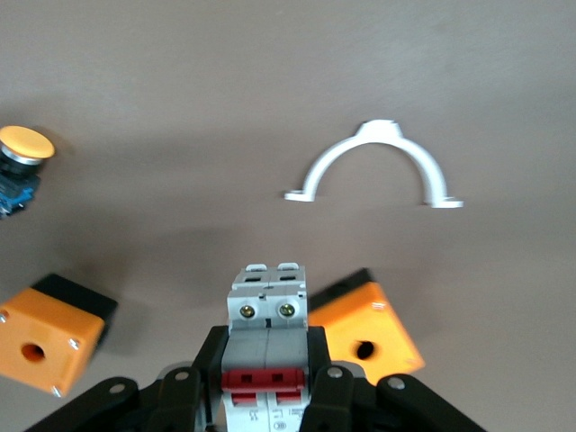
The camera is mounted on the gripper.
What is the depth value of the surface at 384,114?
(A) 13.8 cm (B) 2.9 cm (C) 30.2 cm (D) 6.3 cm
C

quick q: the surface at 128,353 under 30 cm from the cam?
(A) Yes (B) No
B

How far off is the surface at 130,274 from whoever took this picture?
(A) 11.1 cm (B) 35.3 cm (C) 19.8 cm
B

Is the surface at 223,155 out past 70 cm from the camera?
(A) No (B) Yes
A

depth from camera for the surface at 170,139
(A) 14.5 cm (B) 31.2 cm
B

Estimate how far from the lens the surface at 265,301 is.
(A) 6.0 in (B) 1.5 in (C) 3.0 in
A

